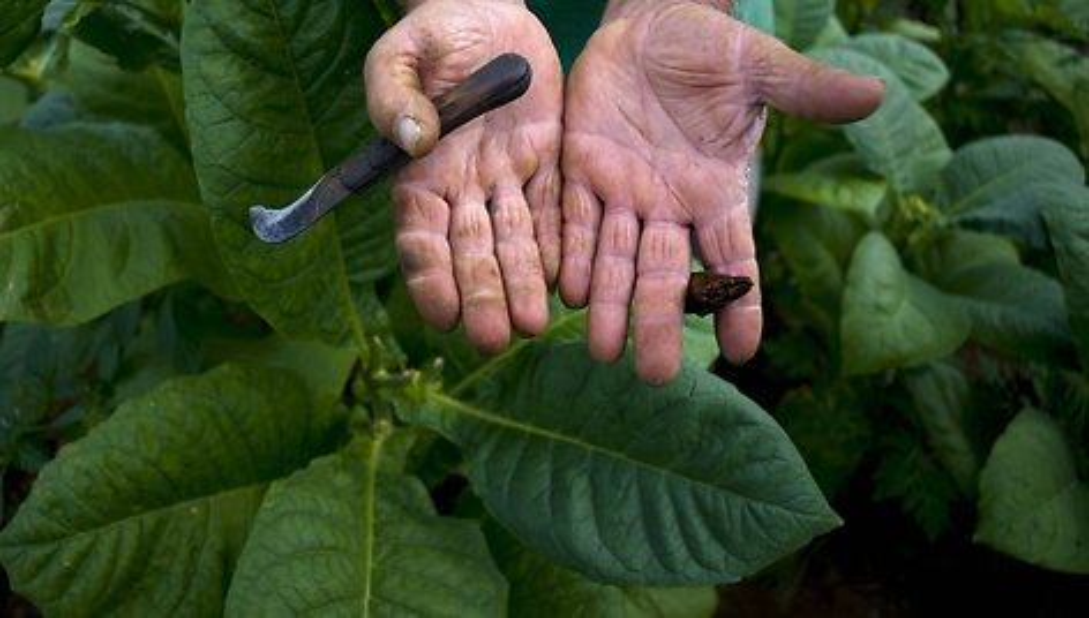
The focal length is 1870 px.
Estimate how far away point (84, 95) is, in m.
1.27
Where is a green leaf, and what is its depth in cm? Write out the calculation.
Position in the image: (631, 471)
Edges: (404, 411), (829, 526)
Span in the image = √((829 - 404)² + (526 - 411)²) = 440 px
Actual span ≈ 23.4 cm
Depth = focal length × actual span / span in the image = 1870 × 23.4 / 440 = 99.5 cm
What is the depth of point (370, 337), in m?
1.12
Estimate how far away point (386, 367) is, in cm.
112.6
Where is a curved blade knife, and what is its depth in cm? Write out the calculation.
Position in the image: (388, 153)
Edges: (257, 236), (527, 63)
Span in the image = √((527 - 257)² + (236 - 63)²) = 321 px
Actual span ≈ 16.0 cm
Depth = focal length × actual span / span in the image = 1870 × 16.0 / 321 = 93.2 cm
